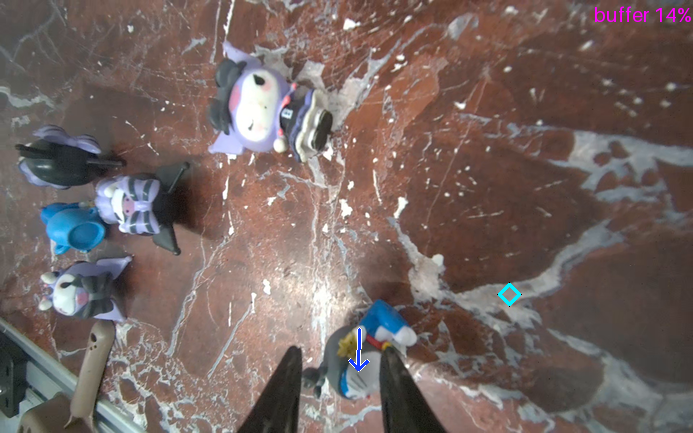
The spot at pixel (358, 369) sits 10.3 centimeters from the camera.
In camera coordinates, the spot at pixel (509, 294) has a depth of 10.6 centimeters.
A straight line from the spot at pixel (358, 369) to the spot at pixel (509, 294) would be 7.2 centimeters long.
